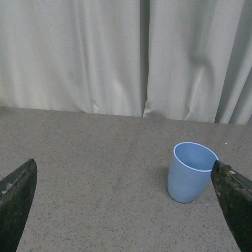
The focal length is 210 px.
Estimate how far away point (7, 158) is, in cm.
49.3
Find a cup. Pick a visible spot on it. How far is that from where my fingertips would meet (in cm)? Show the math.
Where the fingertips would meet: at (125, 167), depth: about 10.2 cm
Cup: at (191, 171), depth: about 33.9 cm
Forward = object depth - fingertip depth = 33.9 - 10.2 = 23.7 cm
Right of the fingertips: about 13.3 cm
Down from the fingertips: about 5.0 cm
Straight-line distance = sqrt(forward^2 + right^2 + down^2) = sqrt(23.7^2 + 13.3^2 + 5.0^2) = 27.6 cm
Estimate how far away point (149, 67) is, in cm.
57.4
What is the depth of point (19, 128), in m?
0.607
